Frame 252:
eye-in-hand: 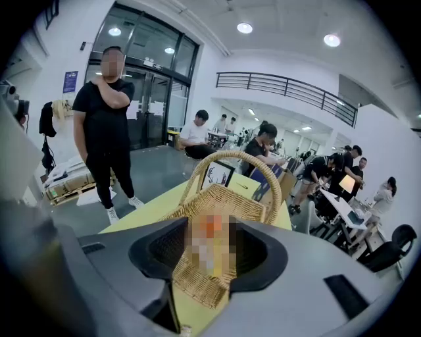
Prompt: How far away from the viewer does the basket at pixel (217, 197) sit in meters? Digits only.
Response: 0.26

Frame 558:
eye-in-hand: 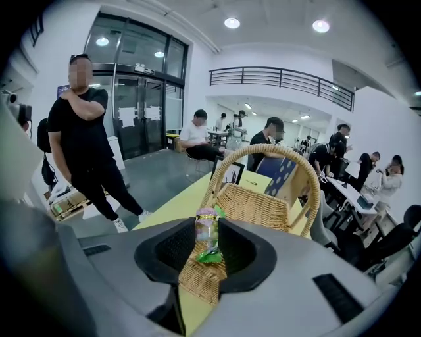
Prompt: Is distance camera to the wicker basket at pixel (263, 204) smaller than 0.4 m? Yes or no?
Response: yes

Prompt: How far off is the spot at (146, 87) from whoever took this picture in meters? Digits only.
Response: 2.23

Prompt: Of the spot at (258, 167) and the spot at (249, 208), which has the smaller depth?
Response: spot at (249, 208)

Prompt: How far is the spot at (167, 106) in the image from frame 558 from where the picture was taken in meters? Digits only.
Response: 3.10

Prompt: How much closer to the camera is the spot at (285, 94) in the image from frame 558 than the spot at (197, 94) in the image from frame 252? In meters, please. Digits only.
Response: 1.02

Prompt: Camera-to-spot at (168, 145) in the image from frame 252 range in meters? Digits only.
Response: 3.67

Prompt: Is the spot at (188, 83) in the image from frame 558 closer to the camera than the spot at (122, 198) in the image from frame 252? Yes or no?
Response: no

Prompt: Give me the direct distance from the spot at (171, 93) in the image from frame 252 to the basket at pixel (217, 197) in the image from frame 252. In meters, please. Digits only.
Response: 4.13

